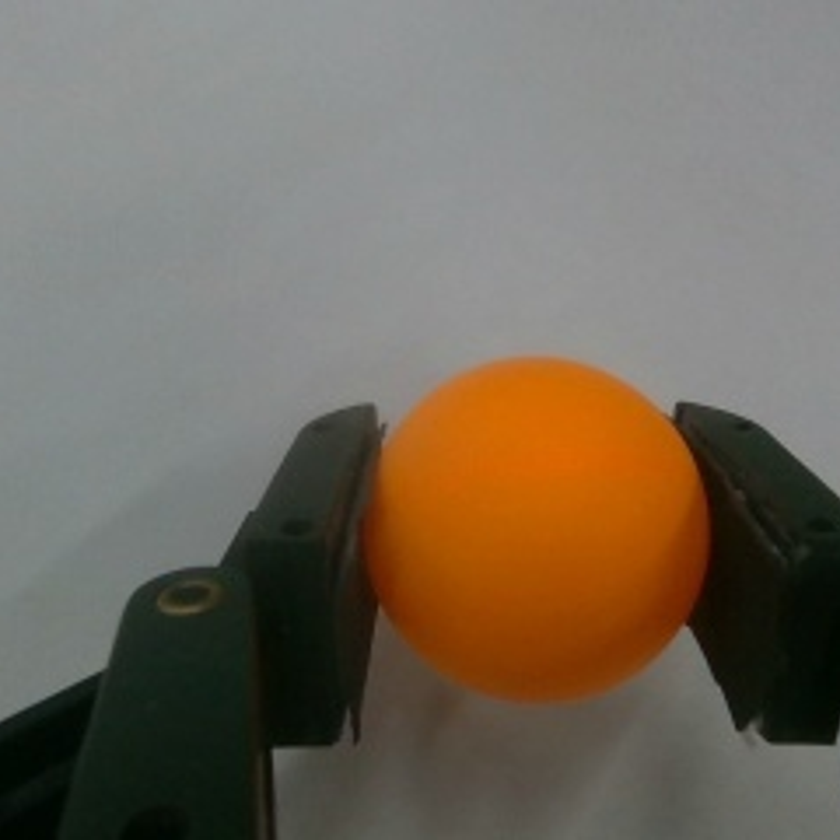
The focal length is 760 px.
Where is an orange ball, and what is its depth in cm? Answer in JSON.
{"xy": [537, 519], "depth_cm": 6.6}
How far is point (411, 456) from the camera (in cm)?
7.5
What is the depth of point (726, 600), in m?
0.075
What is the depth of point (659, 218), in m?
0.176
